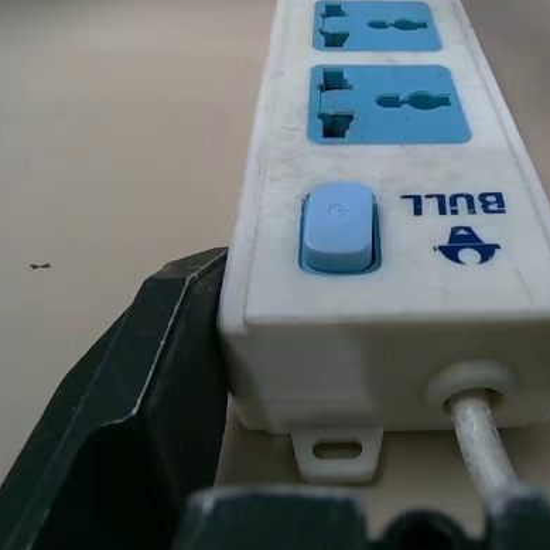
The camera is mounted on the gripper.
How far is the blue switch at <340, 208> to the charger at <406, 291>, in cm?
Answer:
1.7 centimeters
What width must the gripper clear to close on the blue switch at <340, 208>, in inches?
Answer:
0.4 inches
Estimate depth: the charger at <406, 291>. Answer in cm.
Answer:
7.8 centimeters
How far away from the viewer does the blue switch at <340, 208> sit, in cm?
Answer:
8.5 centimeters
